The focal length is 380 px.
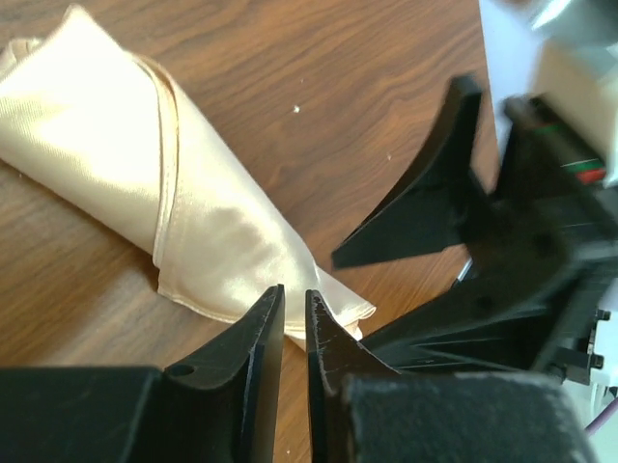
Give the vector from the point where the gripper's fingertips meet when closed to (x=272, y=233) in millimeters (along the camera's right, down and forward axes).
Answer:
(-14, -25, 49)

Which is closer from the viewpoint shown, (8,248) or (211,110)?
(8,248)

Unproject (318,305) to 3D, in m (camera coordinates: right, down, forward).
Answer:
(0.001, 0.022, 0.119)

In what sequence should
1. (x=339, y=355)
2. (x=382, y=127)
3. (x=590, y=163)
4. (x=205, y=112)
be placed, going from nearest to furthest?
1. (x=339, y=355)
2. (x=590, y=163)
3. (x=205, y=112)
4. (x=382, y=127)

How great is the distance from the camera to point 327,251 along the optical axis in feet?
0.970

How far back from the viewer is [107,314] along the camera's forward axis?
0.595ft

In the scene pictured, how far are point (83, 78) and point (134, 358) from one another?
0.134 meters

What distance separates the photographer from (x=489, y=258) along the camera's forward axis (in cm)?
18.6

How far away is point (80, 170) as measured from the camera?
0.447 feet

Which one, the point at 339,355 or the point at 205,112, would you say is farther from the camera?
the point at 205,112

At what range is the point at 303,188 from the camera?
27.2 cm

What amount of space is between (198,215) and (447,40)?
38.5 cm

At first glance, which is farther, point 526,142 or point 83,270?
point 83,270

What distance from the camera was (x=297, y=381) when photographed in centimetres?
28.2

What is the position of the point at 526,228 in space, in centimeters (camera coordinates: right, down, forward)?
(6.9, -0.2, 12.2)

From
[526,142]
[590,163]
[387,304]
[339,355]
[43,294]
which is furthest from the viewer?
[387,304]

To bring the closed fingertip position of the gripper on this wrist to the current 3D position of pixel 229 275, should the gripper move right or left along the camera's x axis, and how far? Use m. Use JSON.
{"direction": "left", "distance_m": 0.035}

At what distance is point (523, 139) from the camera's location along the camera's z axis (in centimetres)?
14.4

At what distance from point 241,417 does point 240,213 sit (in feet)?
0.412

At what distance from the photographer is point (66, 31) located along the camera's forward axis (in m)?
0.123

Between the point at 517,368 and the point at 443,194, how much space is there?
0.088 m

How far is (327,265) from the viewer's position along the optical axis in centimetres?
29.7

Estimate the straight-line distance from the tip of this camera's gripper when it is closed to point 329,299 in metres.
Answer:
0.104

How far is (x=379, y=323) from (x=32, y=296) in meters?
0.277

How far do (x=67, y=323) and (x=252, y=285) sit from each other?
86mm

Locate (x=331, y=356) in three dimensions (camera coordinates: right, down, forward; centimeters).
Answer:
(0.4, 2.6, 8.1)

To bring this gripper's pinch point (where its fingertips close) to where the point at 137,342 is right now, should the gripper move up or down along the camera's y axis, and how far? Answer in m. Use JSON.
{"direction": "down", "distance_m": 0.032}
